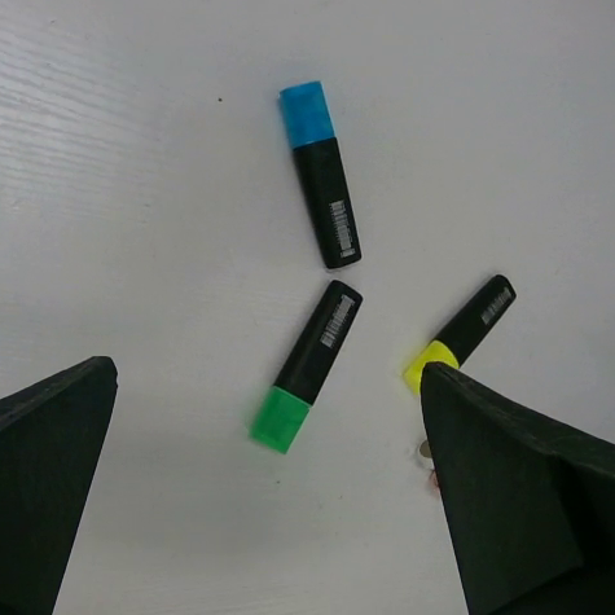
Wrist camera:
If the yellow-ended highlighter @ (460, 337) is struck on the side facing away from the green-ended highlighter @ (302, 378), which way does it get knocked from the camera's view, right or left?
left
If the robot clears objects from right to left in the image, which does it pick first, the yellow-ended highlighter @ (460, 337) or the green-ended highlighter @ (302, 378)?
the yellow-ended highlighter
